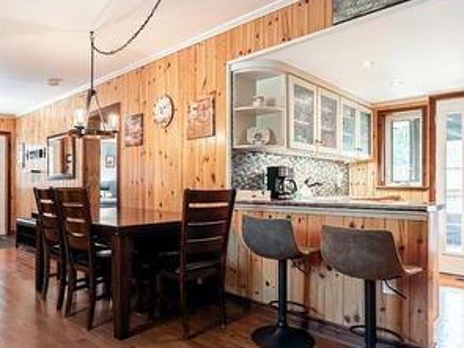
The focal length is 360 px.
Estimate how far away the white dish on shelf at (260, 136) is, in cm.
318.4
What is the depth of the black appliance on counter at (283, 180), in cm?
298.6
